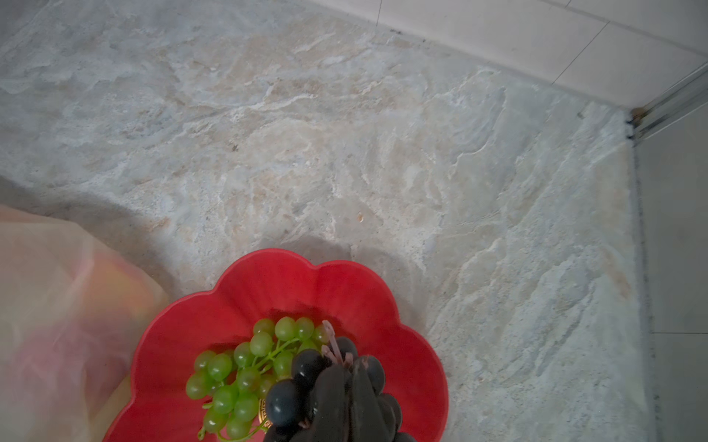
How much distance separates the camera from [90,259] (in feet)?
0.682

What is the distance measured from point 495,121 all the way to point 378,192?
0.708 ft

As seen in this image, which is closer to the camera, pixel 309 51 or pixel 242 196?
pixel 242 196

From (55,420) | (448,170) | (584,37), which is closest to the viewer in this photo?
(55,420)

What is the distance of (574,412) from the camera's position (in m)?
0.249

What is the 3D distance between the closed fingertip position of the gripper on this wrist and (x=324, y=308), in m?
0.155

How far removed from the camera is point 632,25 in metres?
0.344

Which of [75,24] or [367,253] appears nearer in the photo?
[367,253]

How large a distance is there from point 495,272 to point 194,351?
0.323 metres

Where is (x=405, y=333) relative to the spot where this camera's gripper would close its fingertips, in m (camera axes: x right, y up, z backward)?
(0.052, -0.031, -0.120)

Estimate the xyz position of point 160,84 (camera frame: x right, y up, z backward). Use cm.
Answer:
(-25.1, 19.0, -34.0)

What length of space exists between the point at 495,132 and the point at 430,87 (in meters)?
0.115

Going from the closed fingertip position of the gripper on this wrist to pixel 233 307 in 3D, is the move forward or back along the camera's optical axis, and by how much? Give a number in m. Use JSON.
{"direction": "forward", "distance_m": 0.133}

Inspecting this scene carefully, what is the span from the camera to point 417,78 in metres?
0.382

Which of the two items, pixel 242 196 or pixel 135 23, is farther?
pixel 135 23

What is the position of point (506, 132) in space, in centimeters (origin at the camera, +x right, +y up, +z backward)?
(23.6, 13.6, -36.1)

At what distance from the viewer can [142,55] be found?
0.354 m

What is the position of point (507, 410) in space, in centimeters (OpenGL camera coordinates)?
(16.2, -16.3, -24.5)

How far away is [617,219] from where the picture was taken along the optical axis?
0.330m

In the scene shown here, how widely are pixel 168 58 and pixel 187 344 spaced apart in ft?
1.221

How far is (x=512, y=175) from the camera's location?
1.105 feet

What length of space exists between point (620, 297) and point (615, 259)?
45 millimetres

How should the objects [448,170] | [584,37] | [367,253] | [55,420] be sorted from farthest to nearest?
[584,37]
[448,170]
[367,253]
[55,420]

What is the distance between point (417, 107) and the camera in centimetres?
36.4

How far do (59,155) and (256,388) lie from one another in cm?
35.0

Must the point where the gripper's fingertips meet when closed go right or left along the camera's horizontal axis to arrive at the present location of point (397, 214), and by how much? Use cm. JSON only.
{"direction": "right", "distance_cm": 6.5}

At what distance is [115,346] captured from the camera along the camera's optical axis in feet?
0.607
